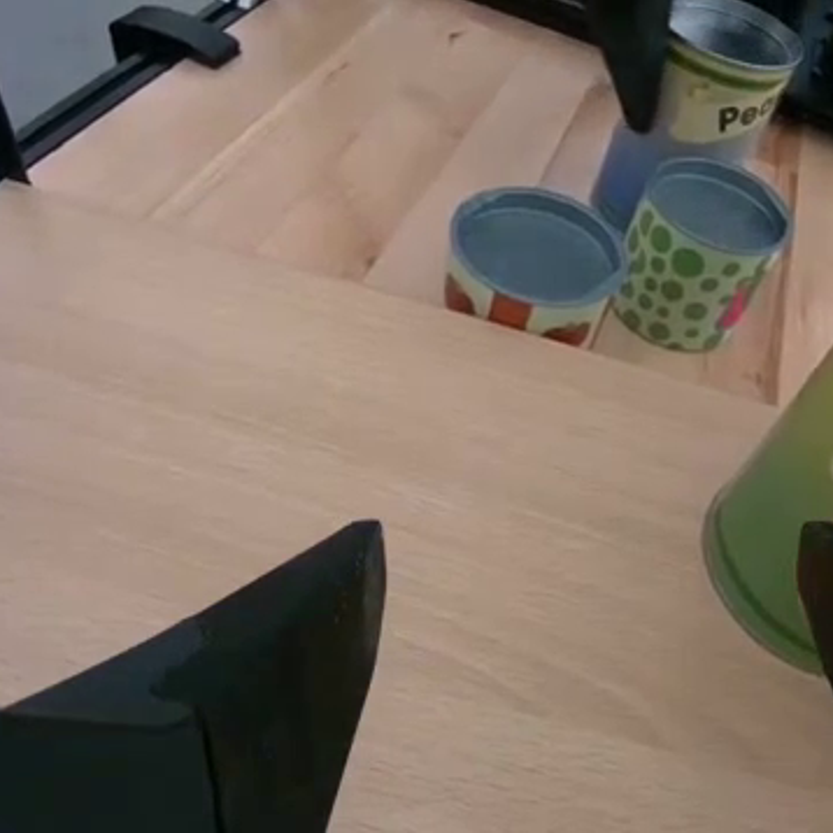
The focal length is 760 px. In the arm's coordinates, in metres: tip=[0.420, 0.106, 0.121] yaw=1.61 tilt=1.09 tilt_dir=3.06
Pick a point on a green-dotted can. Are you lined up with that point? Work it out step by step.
Green-dotted can: pixel (710, 226)
Where the gripper would land if lowered straight down: (496, 739)
Error right in the picture: about 0.081 m
Error up in the picture: about 0.205 m
Picture right, in the arm's axes = (cos(yaw), sin(yaw)) = (cos(1.61), sin(1.61)) = (-0.039, 0.999)
Picture up, in the arm's axes = (-sin(yaw), cos(yaw)) = (-0.999, -0.039)
Move = error right * picture right + error up * picture up = 0.081 * (-0.039, 0.999) + 0.205 * (-0.999, -0.039) = (-0.208, 0.073) m
Goal = tip + move = (0.420, 0.106) + (-0.208, 0.073) = (0.212, 0.179) m
Length of the move = sqrt((-0.208)^2 + 0.073^2) = 0.220 m
Lined up (within 0.02 m)? 0.220 >= 0.02, so no
